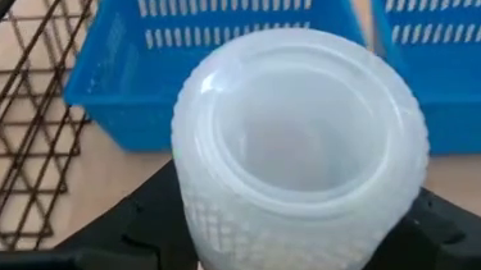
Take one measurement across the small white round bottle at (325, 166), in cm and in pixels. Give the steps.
Physical span: about 3.6 cm
Opposite edges: (175, 166), (426, 166)
Span in the image = 426 - 175 = 251 px
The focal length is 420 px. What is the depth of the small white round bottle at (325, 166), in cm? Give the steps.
Depth = focal length * physical span / span in the image = 420 * 3.6 / 251 = 6.0 cm
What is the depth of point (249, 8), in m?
0.29
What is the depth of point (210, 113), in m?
0.06
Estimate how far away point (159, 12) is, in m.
0.29
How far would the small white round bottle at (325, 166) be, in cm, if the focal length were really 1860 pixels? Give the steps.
Depth = focal length * physical span / span in the image = 1860 * 3.6 / 251 = 26.7 cm
